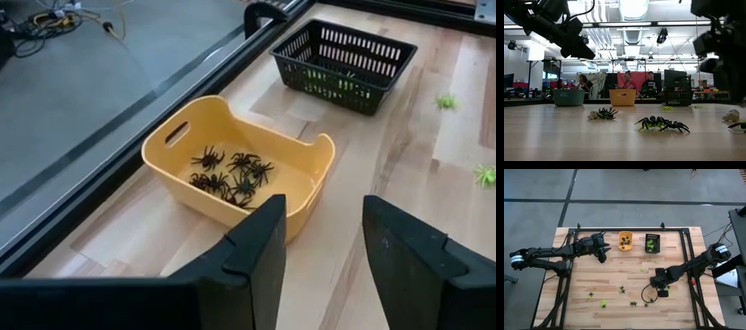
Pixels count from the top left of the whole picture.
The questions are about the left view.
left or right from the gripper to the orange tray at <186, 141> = left
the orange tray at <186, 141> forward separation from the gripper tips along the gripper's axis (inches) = 8.5
